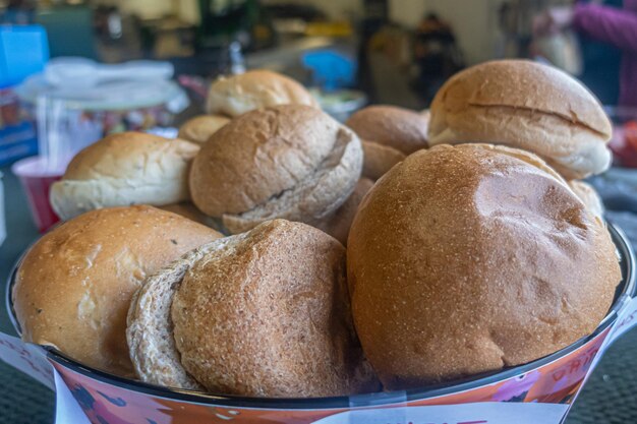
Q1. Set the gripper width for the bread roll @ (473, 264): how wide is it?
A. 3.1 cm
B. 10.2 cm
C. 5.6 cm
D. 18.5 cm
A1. B. 10.2 cm

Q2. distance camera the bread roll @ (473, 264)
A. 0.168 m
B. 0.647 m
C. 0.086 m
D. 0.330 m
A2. D. 0.330 m

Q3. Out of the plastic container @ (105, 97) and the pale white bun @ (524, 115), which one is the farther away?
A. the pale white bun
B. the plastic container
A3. B. the plastic container

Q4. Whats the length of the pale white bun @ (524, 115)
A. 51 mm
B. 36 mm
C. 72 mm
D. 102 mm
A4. D. 102 mm

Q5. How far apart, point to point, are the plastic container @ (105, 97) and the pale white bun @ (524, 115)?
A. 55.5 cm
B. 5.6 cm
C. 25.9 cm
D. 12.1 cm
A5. A. 55.5 cm

